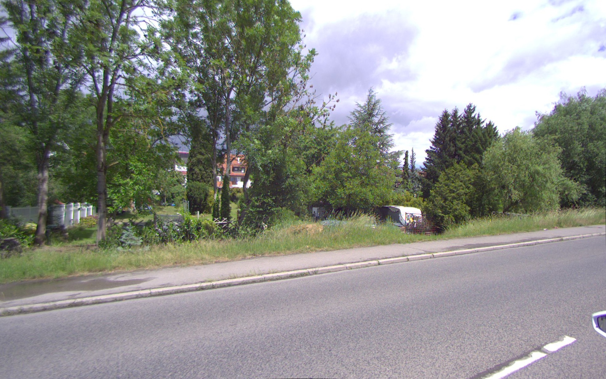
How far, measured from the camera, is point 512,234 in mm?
12878

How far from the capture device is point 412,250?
910 cm

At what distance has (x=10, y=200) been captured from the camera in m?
16.0

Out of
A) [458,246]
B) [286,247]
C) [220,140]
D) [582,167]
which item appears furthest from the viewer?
[582,167]

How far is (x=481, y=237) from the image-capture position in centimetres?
1190

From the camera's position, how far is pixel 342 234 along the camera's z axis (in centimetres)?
1061

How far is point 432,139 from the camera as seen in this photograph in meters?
49.8

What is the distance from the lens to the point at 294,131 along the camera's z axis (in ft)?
41.1

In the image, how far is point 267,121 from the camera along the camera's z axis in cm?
1211

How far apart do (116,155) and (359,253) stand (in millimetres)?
18769

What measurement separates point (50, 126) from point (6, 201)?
4.51 meters

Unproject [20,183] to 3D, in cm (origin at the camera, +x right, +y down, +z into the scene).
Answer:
(-1437, -38, 1569)

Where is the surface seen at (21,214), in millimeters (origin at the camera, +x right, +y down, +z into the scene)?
(-15320, 1203, 16756)

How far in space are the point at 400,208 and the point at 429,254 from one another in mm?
18738

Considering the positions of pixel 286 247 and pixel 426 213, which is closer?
pixel 286 247

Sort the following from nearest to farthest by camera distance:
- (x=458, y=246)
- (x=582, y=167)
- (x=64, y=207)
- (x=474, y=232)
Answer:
(x=458, y=246) < (x=474, y=232) < (x=64, y=207) < (x=582, y=167)

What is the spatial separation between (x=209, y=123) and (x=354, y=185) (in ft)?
39.6

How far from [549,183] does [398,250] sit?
56.9 ft

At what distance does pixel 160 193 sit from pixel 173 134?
40.5 metres

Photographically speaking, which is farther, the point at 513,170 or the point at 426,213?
the point at 426,213

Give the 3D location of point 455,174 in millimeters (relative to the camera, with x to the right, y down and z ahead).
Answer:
(11688, -1319, 24143)

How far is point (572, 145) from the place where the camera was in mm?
29695

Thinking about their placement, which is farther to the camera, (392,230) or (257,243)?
(392,230)
